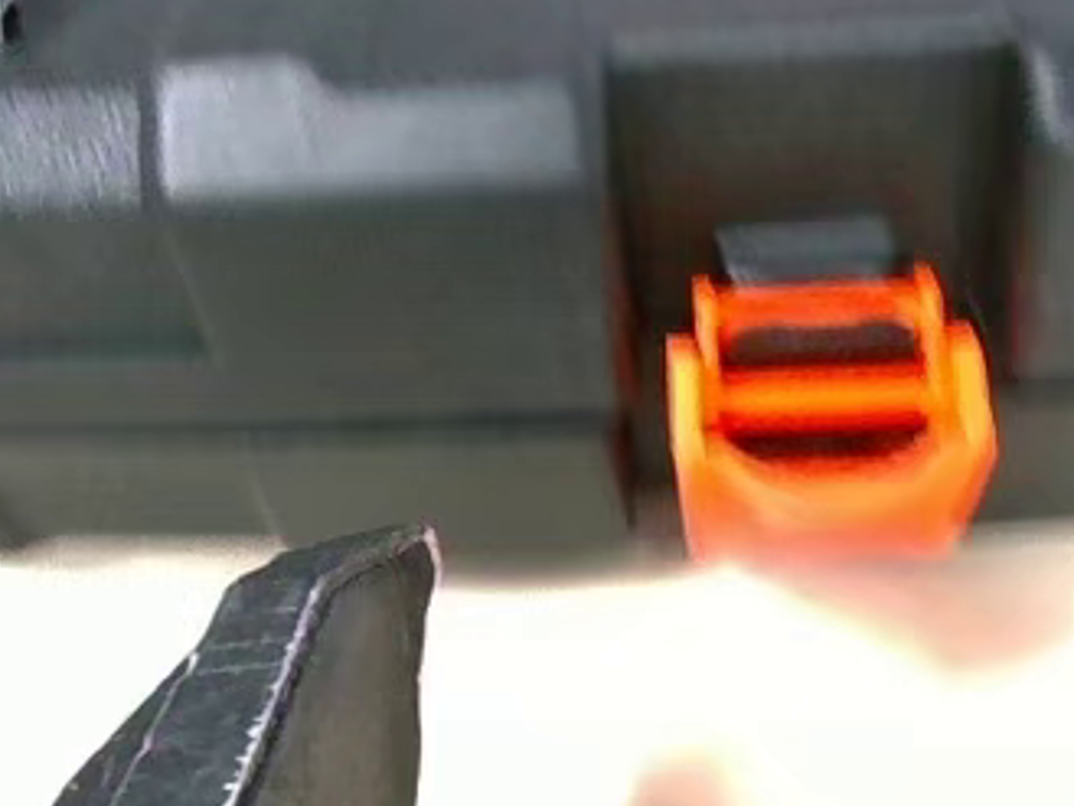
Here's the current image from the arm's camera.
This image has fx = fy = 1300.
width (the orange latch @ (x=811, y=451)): 3.0 centimeters
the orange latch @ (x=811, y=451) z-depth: 12.6 centimeters
